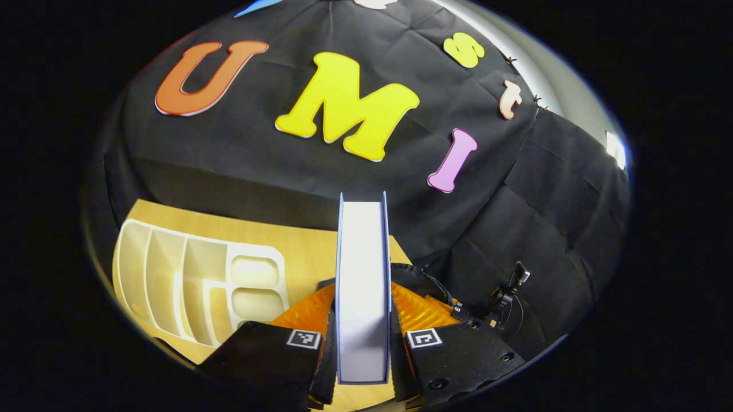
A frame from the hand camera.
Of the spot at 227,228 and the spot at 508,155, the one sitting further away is the spot at 508,155.
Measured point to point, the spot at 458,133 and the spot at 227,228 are 33.2 inches apart.
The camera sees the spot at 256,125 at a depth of 13.4 inches.
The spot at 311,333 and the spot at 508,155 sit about 39.1 inches from each other.
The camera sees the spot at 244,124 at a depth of 12.7 inches.
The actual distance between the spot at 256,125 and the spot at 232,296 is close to 16.3 inches.
